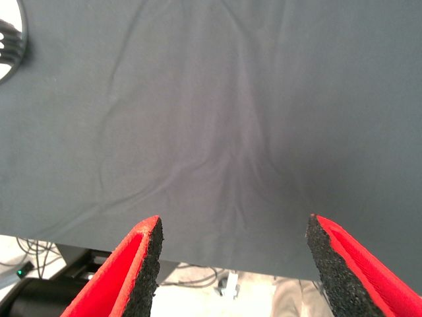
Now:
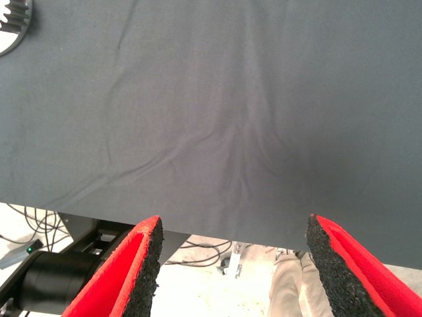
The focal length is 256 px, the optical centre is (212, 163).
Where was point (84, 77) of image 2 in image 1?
[76, 107]
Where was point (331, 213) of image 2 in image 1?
hidden
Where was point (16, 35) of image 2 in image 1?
[10, 67]
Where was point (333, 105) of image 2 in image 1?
[327, 133]
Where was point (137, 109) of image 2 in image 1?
[130, 138]
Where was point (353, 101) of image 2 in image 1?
[347, 128]
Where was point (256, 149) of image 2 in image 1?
[251, 177]
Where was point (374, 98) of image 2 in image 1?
[367, 125]
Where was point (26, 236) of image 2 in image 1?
[16, 257]
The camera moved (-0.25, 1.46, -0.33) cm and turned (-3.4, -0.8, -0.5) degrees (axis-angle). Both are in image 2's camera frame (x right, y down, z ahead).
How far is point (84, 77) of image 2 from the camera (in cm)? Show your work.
In image 1: (76, 107)
Lens distortion: small
With the camera's turn undone = (76, 107) rotated by (3.4, 0.8, 0.5) degrees = (79, 90)
Shift in y = 90 - 77 = 13 px
Pixels from centre = 90 - 163 = -73 px
Depth = (focal length * move down - pixels from centre * move ahead) / shift = (256 * 1.46 - (-73) * (-0.33)) / 13 = (373.76 - 24.09) / 13 = 349.67 / 13 = 26.9 cm
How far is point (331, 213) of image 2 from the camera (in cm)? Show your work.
In image 1: hidden, so can't triangulate
Depth ≈ 31.9 cm
